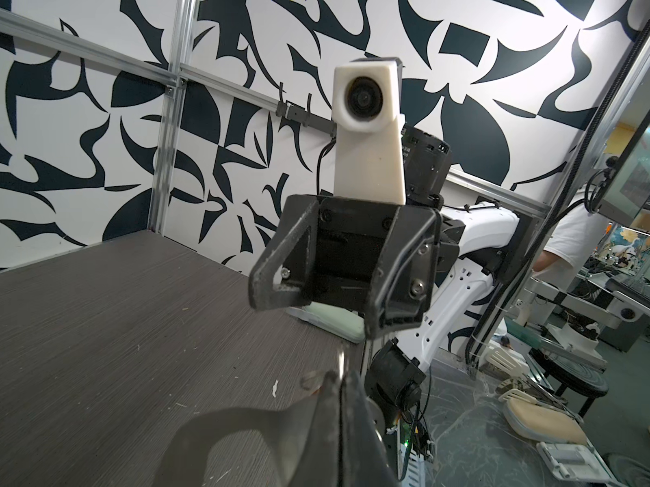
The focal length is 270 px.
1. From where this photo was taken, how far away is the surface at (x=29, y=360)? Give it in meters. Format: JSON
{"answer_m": 0.429}
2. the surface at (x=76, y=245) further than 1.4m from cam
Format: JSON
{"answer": false}
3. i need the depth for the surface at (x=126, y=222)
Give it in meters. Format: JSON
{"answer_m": 0.810}
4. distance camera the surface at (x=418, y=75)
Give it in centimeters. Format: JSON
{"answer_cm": 62.8}
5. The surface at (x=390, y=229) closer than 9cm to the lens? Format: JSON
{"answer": false}
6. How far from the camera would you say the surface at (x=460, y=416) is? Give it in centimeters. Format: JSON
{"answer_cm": 58.3}
